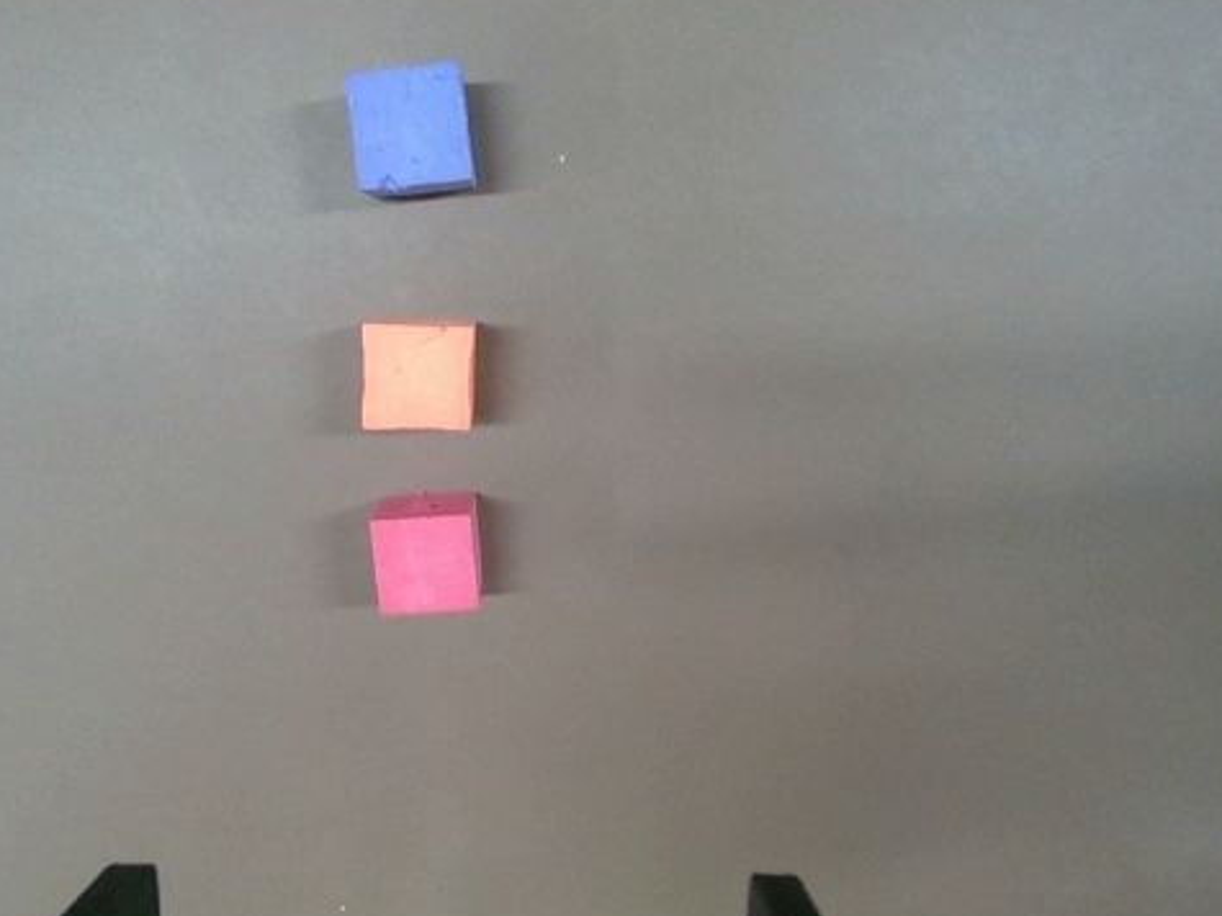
What width must the gripper clear to close on the orange block?
Options: 10.8 inches | 2.4 inches | 5.1 inches | 22.8 inches
Answer:
2.4 inches
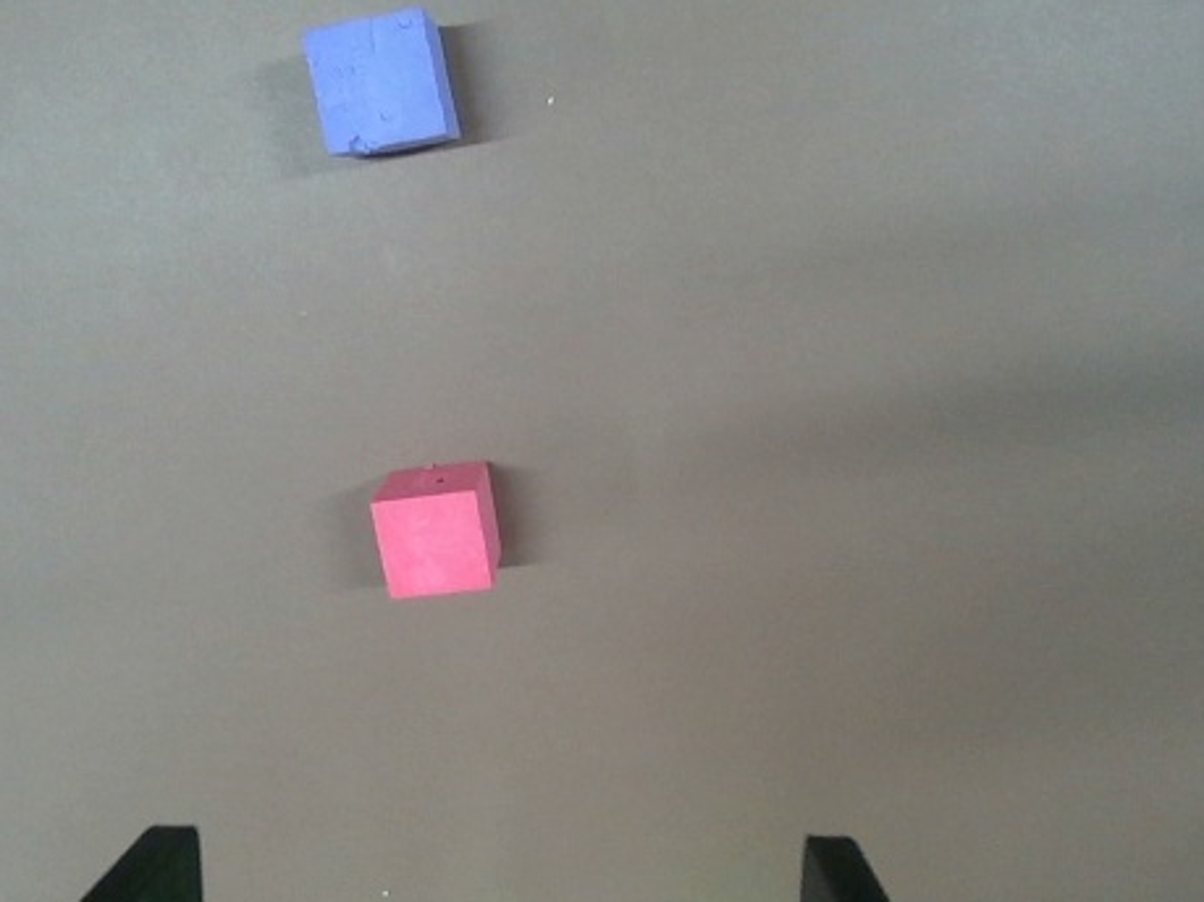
What width must the gripper clear to close on the pinkish-red block?
Options: 2.6 inches | 1.7 inches | 3.9 inches | 1.2 inches
Answer:
2.6 inches
